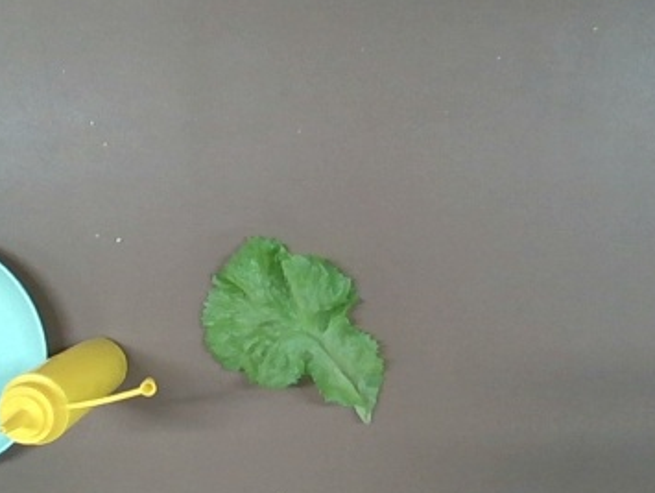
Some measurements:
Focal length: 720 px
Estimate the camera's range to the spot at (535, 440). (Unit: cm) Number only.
57.8
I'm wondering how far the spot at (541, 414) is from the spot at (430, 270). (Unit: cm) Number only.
14.6
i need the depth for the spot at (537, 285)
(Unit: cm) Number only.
57.2
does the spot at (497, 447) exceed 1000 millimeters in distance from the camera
Nope.
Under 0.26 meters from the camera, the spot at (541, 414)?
Nope.
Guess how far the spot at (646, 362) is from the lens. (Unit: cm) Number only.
57.5
